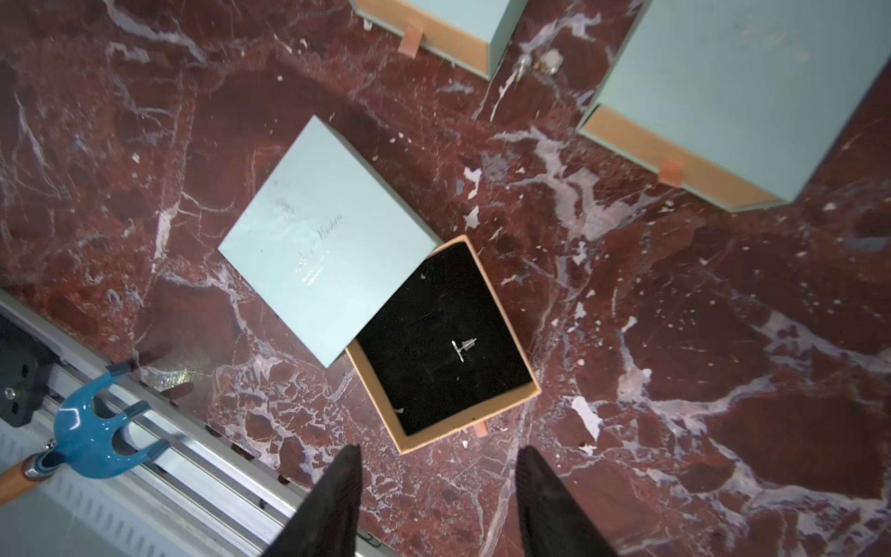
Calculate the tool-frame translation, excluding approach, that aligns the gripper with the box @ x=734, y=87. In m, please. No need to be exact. 0.13 m right; 0.10 m up
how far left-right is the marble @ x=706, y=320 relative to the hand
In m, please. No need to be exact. 0.15 m right
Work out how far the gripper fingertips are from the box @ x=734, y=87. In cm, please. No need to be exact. 18 cm
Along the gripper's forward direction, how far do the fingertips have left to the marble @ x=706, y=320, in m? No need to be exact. 0.09 m
